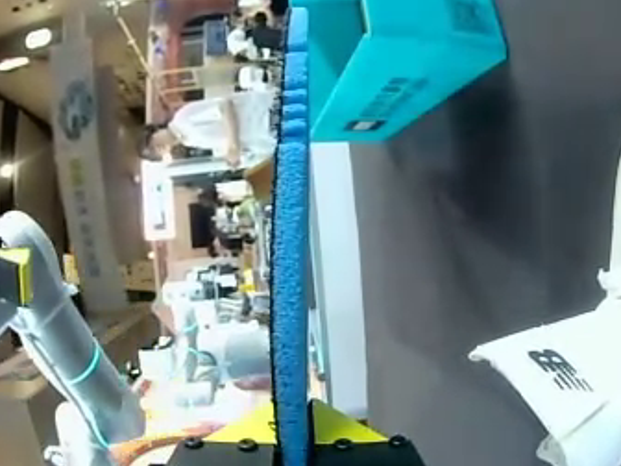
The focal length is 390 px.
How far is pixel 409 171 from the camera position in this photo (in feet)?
1.896

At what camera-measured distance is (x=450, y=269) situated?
0.476m

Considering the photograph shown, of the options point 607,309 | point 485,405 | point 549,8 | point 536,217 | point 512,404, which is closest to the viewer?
point 607,309

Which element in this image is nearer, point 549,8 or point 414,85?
point 549,8

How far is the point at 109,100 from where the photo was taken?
6.083 m

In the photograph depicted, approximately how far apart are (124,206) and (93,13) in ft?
11.667

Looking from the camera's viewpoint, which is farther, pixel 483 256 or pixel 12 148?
pixel 12 148

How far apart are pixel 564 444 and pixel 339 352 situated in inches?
51.88

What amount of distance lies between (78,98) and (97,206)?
6.604 ft

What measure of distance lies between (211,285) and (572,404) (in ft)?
5.433

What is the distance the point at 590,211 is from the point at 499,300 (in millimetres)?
158

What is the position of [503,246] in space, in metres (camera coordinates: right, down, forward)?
(0.196, 0.012, 0.360)

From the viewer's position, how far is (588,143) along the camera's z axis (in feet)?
0.766

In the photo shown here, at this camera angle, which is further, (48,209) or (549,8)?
(48,209)

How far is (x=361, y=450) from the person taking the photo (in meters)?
0.081

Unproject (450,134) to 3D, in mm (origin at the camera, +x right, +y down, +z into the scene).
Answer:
(170, -122, 442)

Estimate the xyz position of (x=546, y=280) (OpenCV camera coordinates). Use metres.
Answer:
(0.208, 0.038, 0.296)

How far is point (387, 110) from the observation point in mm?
477

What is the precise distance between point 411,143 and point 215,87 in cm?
605.4

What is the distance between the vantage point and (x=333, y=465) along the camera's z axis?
0.249 feet

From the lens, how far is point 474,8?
11.81 inches

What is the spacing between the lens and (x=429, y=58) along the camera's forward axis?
32.7 centimetres

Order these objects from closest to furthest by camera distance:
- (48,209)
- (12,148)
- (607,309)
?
(607,309)
(12,148)
(48,209)
